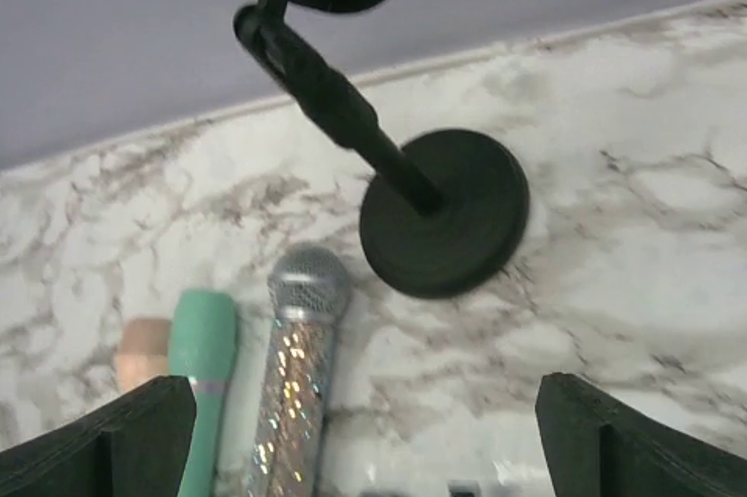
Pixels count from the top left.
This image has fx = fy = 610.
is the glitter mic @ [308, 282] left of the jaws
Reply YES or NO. YES
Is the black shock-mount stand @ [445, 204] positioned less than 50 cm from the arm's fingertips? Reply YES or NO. YES
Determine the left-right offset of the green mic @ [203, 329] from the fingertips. 11.6 cm left
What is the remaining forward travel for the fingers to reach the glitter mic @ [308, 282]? approx. 16.5 cm
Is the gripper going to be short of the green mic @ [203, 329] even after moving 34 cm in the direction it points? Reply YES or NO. NO
